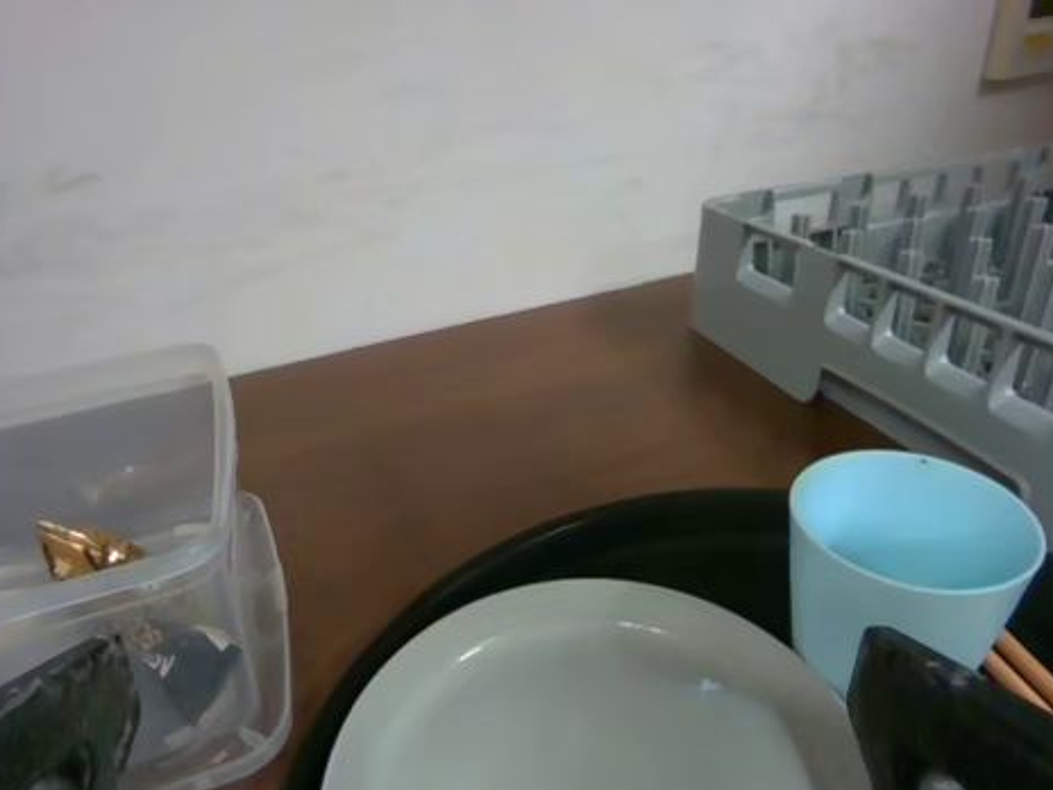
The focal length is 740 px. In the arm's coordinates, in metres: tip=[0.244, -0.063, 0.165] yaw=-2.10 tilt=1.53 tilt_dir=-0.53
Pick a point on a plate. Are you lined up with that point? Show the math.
Plate: at (591, 695)
Where the gripper would land if it went straight down: below the image
Offset right in the image ≈ 0.025 m
Offset up in the image ≈ 0.141 m
Image right, in the arm's axes = (cos(yaw), sin(yaw)) = (cos(-2.10), sin(-2.10)) = (-0.505, -0.863)
Image up, in the arm's axes = (-sin(yaw), cos(yaw)) = (0.863, -0.505)
Move = offset right × image right + offset up × image up = 0.025 × (-0.505, -0.863) + 0.141 × (0.863, -0.505) = (0.109, -0.093) m
New position = tip + move = (0.244, -0.063) + (0.109, -0.093) = (0.353, -0.156) m
Length of the move = √(0.109² + (-0.093)²) = 0.143 m
Lined up (within 0.02 m)? 0.143 ≥ 0.02, so no
